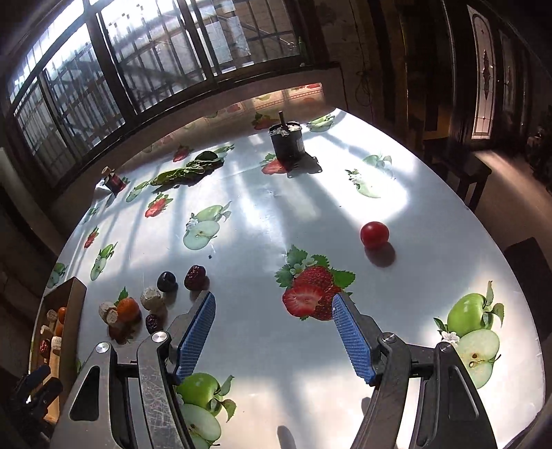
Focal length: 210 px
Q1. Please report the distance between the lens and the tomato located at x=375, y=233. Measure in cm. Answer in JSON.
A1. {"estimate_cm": 19.5}

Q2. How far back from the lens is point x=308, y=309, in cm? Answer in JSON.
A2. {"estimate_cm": 18.7}

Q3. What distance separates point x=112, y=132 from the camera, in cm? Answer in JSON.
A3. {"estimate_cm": 106.9}

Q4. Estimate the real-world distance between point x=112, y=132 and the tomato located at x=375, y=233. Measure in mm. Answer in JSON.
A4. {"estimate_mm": 1720}

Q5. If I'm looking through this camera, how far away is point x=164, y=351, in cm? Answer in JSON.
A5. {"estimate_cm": 6.6}

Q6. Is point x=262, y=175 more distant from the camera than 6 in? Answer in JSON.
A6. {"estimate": true}

